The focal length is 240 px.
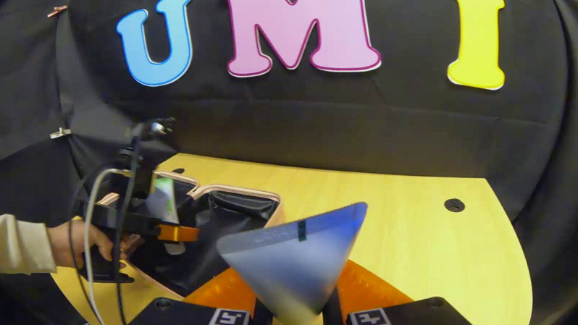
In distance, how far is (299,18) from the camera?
0.40 m

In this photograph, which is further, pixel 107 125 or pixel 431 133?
pixel 107 125

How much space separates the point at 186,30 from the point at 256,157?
469 mm

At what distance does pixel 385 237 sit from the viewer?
1.348 ft

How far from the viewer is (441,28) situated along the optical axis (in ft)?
1.09

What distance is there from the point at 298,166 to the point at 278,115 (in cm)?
20.9

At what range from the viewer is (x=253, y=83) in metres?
0.53

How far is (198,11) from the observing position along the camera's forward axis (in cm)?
42.8

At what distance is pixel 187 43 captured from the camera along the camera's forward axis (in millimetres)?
484

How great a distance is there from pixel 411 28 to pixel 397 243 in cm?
49.8

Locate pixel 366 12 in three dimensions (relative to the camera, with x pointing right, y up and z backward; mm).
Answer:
(159, 346, -360)

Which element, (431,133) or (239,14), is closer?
(239,14)

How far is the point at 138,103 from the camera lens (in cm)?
66.7

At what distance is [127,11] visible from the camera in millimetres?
441

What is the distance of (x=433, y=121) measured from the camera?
0.47m

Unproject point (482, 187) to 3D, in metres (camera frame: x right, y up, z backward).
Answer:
(0.537, -0.091, -0.478)

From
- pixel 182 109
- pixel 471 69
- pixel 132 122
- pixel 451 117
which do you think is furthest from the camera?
pixel 132 122

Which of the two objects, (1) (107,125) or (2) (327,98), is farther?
(1) (107,125)

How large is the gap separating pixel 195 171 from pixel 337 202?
0.49 m

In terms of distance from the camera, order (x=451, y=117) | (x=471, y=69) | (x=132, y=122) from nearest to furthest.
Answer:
(x=471, y=69) → (x=451, y=117) → (x=132, y=122)

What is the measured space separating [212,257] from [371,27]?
1.987 ft

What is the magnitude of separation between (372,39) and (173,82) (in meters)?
0.55

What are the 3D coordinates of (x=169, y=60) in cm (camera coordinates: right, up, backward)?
(-33.6, 31.5, -52.2)
